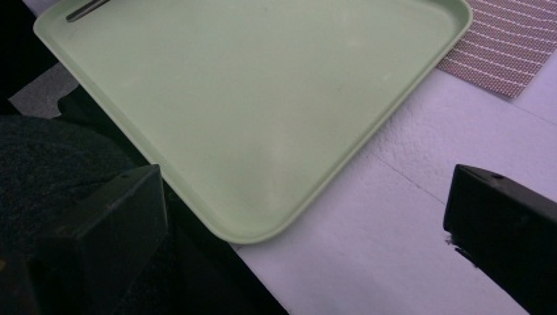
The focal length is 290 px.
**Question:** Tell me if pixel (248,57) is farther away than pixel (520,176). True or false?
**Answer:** True.

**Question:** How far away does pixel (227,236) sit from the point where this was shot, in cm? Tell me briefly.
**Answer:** 17.4 centimeters from the camera.

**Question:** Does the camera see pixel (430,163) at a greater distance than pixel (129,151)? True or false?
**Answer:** False.

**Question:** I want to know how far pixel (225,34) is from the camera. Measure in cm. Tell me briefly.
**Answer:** 27.5 centimeters.

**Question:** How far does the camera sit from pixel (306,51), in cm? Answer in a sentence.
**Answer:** It's roughly 24.7 centimeters from the lens.

